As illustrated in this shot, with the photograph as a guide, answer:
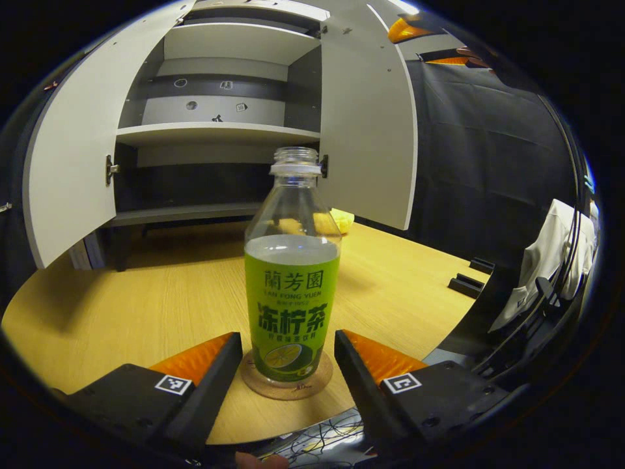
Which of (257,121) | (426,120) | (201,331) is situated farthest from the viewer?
(426,120)

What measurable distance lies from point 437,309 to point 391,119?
1.260 feet

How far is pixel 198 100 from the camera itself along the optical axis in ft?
1.55

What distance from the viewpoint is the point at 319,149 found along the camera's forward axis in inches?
18.11

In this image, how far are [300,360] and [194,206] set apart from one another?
0.41m

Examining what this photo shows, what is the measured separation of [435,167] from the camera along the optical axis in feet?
3.65

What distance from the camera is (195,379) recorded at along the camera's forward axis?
6.8 cm

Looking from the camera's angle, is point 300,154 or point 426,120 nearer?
point 300,154

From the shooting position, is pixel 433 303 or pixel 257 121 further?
pixel 257 121

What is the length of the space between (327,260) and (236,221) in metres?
0.70

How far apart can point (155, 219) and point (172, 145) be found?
32.0cm

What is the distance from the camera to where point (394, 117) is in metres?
0.28

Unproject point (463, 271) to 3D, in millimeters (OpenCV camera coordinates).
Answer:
(425, 112, 460)

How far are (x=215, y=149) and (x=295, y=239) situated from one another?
59.6cm

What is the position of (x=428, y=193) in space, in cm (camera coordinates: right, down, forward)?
(76.0, -30.2, 117.8)

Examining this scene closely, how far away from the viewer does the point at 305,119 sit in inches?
20.87

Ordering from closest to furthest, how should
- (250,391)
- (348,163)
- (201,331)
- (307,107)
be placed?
(250,391) < (201,331) < (348,163) < (307,107)

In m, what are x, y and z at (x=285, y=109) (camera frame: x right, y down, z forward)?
(-0.082, -0.523, 0.631)

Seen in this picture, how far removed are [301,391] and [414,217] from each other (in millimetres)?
1269

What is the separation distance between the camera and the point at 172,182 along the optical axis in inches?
19.71

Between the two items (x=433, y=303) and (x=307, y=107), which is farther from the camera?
(x=307, y=107)

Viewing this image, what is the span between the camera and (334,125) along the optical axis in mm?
409

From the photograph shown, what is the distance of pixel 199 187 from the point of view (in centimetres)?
55.5
